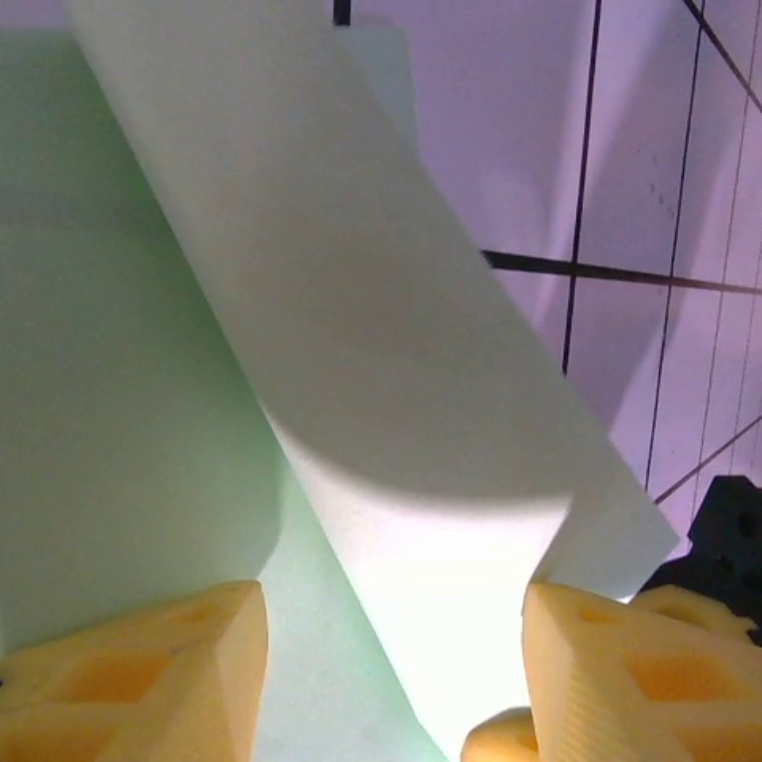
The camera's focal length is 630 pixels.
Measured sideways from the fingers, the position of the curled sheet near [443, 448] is 0.008 meters right.
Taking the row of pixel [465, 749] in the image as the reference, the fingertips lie above it.
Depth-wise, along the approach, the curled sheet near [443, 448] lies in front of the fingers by 0.011 meters.
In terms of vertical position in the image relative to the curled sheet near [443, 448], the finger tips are further down.
